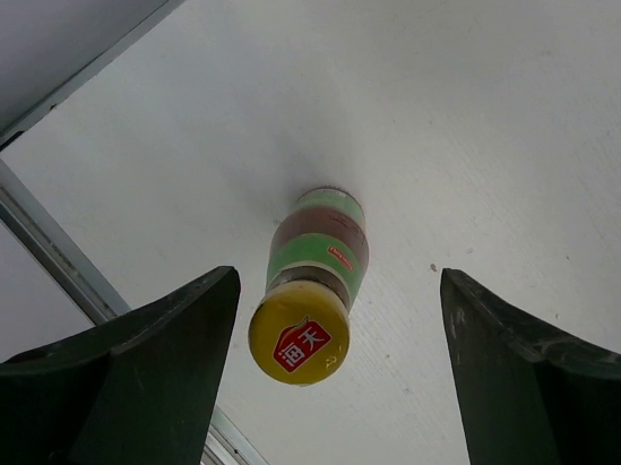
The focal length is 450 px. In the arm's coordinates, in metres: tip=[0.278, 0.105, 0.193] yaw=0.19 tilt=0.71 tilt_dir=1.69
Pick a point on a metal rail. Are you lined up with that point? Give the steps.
Metal rail: pixel (68, 274)
Where the gripper would land if lowered straight down: (335, 246)
Offset right in the picture ~ -0.201 m
Offset up in the picture ~ -0.050 m
Picture right, in the arm's axes = (cos(yaw), sin(yaw)) = (cos(0.19), sin(0.19)) = (0.982, 0.189)
Picture up, in the arm's axes = (-sin(yaw), cos(yaw)) = (-0.189, 0.982)
Move = offset right * picture right + offset up * picture up = -0.201 * (0.982, 0.189) + (-0.050) * (-0.189, 0.982) = (-0.188, -0.087) m
Goal = tip + move = (0.278, 0.105) + (-0.188, -0.087) = (0.090, 0.018) m
Distance to move = sqrt((-0.188)**2 + (-0.087)**2) = 0.207 m
Lined up (within 0.02 m)? 0.207 >= 0.02, so no
